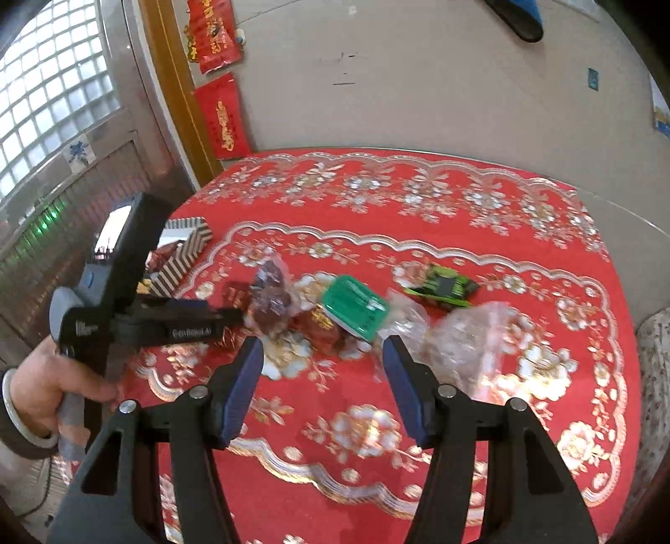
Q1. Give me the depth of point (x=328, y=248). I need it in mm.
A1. 318

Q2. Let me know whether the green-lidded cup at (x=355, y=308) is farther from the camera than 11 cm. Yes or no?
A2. Yes

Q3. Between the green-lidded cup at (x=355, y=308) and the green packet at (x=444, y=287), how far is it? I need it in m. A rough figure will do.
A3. 0.09

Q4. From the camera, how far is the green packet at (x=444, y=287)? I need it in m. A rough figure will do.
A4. 0.21

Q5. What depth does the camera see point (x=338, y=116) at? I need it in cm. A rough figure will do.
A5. 51

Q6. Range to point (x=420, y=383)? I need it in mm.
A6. 80

